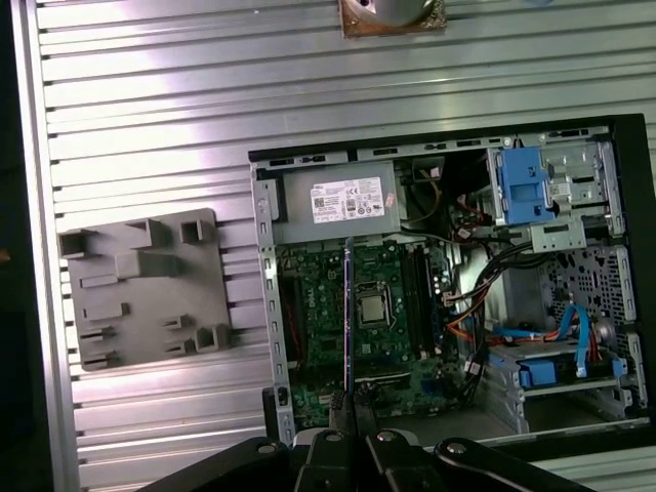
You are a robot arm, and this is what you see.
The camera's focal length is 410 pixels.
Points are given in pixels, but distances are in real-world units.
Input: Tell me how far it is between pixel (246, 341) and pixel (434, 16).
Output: Close to 56.4 centimetres.
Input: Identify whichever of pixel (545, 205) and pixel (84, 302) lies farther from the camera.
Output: pixel (84, 302)
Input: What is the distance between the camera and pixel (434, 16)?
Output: Somewhere near 61.3 centimetres.
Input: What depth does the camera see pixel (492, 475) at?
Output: 9.5 centimetres.
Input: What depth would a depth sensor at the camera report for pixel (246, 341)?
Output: 59.0 centimetres, roughly.
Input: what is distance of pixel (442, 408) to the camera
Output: Somewhere near 56.9 centimetres.
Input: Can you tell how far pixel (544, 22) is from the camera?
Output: Close to 62.4 centimetres.
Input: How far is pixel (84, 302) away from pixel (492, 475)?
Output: Roughly 62.0 centimetres in a straight line.
